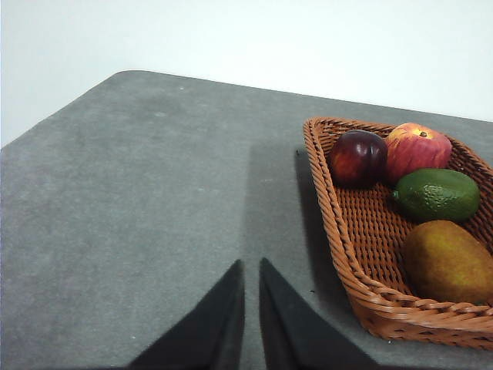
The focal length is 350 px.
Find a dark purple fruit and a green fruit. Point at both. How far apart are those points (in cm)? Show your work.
Dark purple fruit: at (357, 158), depth ≈ 36.3 cm
Green fruit: at (437, 193), depth ≈ 32.9 cm
Offset in the image plane ≈ 7.3 cm
Depth offset = 36.3 - 32.9 = 3.4 cm
Total distance = √(offset in the image plane² + depth offset²) = √(7.3² + 3.4²) = 8.1 cm
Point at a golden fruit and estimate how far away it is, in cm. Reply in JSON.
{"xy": [448, 260], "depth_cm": 24.8}
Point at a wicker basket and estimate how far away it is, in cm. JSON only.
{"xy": [363, 289], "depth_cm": 20.0}
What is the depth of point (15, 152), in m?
0.383
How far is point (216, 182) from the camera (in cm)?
38.8
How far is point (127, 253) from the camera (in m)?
0.280
